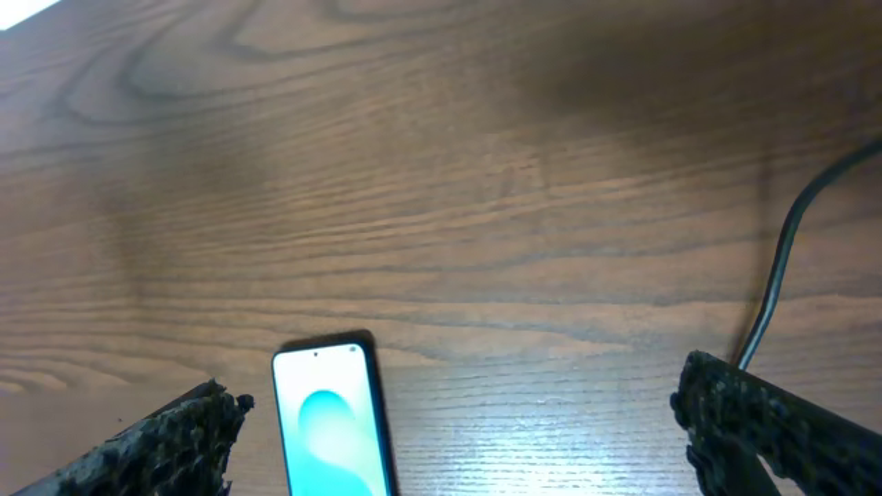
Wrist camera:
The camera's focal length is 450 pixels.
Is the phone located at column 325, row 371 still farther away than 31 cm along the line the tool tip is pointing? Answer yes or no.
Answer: no
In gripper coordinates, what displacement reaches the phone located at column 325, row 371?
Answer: It's 7.1 cm to the left, 11.9 cm down and 15.3 cm forward in the gripper's frame.
